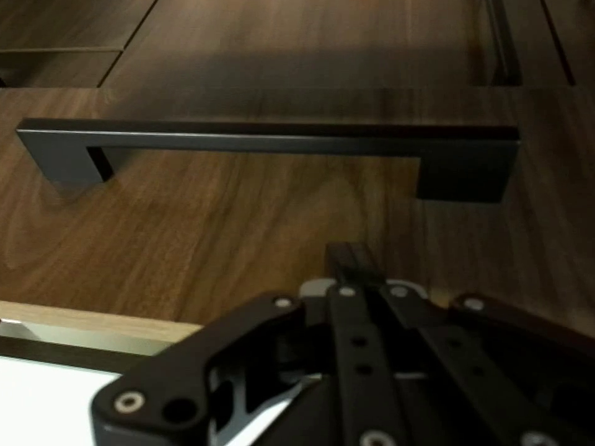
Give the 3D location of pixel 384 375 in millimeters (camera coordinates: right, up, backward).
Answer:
(16, -29, -88)

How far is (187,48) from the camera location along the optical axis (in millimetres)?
450

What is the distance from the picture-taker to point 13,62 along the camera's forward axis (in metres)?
0.469

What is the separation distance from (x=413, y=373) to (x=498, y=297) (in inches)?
3.22

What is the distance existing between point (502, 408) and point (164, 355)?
0.215 ft

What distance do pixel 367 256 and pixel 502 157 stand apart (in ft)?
0.218

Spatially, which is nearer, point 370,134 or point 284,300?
point 284,300

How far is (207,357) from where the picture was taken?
96 mm

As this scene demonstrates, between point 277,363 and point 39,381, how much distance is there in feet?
0.587

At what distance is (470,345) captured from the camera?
0.325 ft

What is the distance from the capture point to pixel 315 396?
0.297ft

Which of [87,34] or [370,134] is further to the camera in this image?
[87,34]

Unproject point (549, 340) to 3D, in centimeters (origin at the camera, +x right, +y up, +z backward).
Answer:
(5.7, -2.7, -10.9)

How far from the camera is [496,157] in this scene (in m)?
0.177

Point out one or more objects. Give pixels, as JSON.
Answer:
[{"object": "dark bar handle", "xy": [266, 137]}]

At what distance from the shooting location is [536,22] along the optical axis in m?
0.407

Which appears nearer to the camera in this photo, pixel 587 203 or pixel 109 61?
pixel 587 203

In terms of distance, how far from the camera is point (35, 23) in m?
0.522
